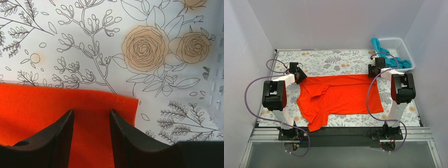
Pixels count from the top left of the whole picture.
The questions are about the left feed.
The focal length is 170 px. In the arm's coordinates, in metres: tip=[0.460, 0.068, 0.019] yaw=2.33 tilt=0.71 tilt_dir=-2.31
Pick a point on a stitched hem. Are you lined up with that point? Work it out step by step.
Stitched hem: at (122, 104)
Going straight down, the gripper lands at: (91, 112)
Offset right in the image: about 0.027 m
Offset up in the image: about 0.007 m
Image right, in the arm's axes = (cos(yaw), sin(yaw)) = (cos(2.33), sin(2.33)) = (-0.688, 0.725)
Image up, in the arm's axes = (-sin(yaw), cos(yaw)) = (-0.725, -0.688)
Move = offset right * image right + offset up * image up = 0.027 * (-0.688, 0.725) + 0.007 * (-0.725, -0.688) = (-0.024, 0.015) m
New position = tip + move = (0.460, 0.068) + (-0.024, 0.015) = (0.436, 0.083) m
Distance to move = sqrt((-0.024)^2 + 0.015^2) = 0.028 m
Lined up (within 0.02 m)? 0.028 >= 0.02, so no
